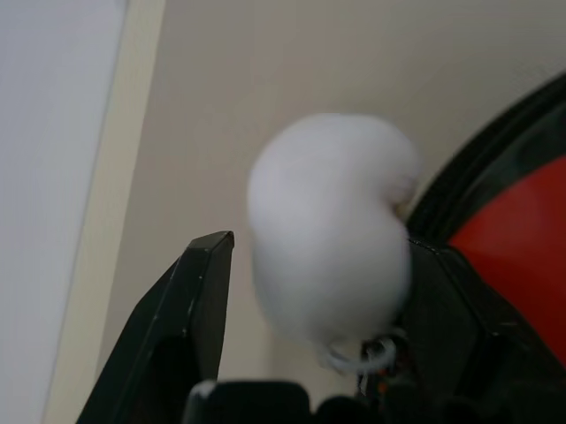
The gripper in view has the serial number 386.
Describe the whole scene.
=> A blurry, soft-looking white object with a small loop at its lower end sits between two black gripper fingers over a beige surface. To the right is part of a rounded object with a black rim and a red area. A pale strip and a whitish area run along the left side.
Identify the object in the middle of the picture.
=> It is a soft-looking, rounded white object, like a fluffy charm, with a small loop at its lower end.
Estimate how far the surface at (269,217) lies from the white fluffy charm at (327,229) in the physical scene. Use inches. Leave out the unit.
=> 0.6
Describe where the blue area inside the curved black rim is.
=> The area inside the curved black rim is red, not blue, and it is at the right edge of the photo.
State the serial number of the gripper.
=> The gripper's serial number is 386.
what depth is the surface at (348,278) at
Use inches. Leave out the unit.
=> 3.1
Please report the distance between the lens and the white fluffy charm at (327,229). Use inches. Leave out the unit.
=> 3.1
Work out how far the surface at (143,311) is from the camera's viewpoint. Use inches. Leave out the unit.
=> 2.6
